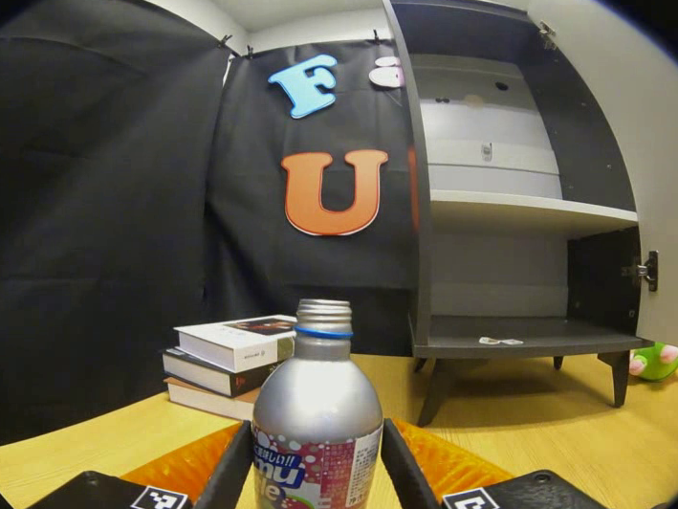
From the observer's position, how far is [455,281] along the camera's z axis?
565 millimetres

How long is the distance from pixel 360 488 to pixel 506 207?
355 mm

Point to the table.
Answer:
[579,441]

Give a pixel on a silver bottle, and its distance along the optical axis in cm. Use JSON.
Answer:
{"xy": [315, 460], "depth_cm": 8.9}

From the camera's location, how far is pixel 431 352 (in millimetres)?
324

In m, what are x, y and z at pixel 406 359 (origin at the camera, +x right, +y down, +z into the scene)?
(0.168, 0.285, 0.689)

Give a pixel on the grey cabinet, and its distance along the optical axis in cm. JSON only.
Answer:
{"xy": [522, 202], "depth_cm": 31.6}

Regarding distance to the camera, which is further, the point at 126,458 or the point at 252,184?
the point at 252,184

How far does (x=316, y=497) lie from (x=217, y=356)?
0.323 meters

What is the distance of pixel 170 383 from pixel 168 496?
1.369ft

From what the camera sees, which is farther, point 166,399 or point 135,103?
point 135,103

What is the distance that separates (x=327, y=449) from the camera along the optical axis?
0.090 m

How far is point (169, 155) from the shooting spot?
759 millimetres

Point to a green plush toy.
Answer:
(650, 362)

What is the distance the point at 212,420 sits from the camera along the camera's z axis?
35.0 centimetres

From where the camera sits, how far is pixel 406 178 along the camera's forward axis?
0.776 metres

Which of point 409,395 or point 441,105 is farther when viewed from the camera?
point 441,105

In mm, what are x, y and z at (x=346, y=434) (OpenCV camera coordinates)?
(3, 74, 93)

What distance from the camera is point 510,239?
545mm

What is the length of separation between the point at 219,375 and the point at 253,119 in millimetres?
902

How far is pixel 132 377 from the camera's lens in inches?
24.20
